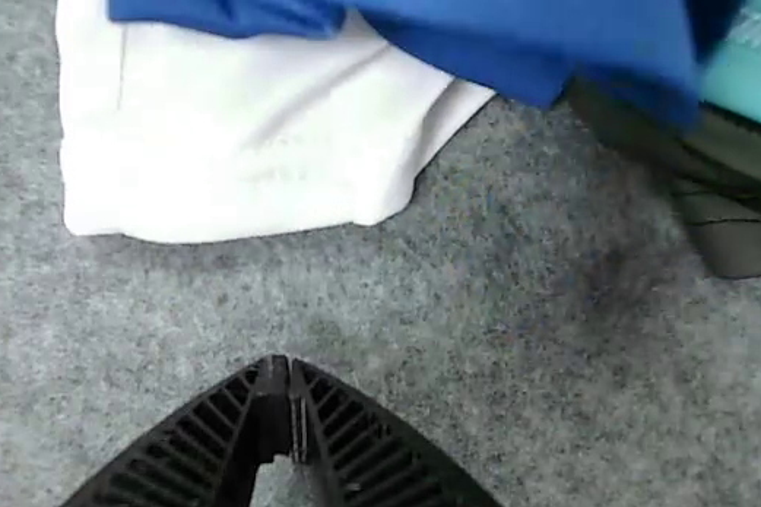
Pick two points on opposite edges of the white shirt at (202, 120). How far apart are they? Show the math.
Real span ≈ 7.5 cm
Edge pixels: (61, 85), (416, 175)
Apparent span = √((416 − 61)² + (175 − 85)²) = 366 px
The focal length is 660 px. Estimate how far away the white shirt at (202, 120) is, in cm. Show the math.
Distance = focal length × real span ÷ apparent span = 660 × 7.5 ÷ 366 = 13.5 cm
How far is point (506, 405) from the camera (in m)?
0.134
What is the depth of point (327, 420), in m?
0.106
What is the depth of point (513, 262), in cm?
13.7
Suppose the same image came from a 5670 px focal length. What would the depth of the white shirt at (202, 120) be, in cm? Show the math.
Distance = focal length × real span ÷ apparent span = 5670 × 7.5 ÷ 366 = 116.2 cm
